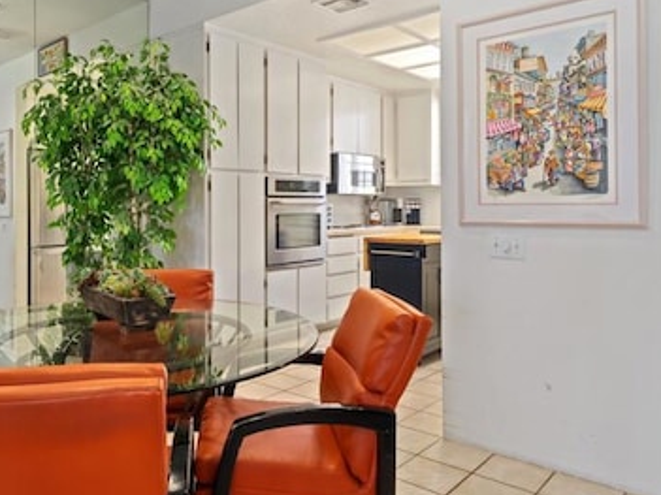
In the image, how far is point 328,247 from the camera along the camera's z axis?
17.1 ft

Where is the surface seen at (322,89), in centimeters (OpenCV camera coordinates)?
(-8, -145, 506)

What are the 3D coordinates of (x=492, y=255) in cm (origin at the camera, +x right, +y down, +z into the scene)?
(75, 3, 277)

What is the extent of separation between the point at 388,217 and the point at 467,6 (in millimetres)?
4219

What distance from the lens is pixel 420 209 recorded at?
22.9 feet

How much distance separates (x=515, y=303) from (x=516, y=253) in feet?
0.78

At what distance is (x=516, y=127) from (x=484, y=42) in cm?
44

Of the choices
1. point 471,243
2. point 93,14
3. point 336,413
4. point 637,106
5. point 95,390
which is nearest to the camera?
point 95,390

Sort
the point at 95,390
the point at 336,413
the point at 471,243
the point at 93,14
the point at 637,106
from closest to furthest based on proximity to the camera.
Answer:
the point at 95,390 < the point at 336,413 < the point at 637,106 < the point at 471,243 < the point at 93,14

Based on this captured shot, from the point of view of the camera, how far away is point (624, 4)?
2.34 m

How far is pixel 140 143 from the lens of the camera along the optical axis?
3.27 m

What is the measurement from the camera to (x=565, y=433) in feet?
8.59

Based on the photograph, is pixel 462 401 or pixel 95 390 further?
pixel 462 401

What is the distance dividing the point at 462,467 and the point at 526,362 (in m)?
0.56

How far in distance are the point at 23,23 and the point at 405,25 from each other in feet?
8.80

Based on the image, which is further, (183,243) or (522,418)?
(183,243)

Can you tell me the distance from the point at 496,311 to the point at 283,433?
1418 millimetres

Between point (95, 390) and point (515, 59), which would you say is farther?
point (515, 59)

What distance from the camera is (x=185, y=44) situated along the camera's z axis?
12.9ft

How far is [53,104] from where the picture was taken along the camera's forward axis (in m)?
3.31

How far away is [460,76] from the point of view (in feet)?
9.15

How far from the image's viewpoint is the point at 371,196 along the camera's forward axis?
6.65 metres

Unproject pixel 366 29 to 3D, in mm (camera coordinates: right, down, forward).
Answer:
(249, -1607, 4072)
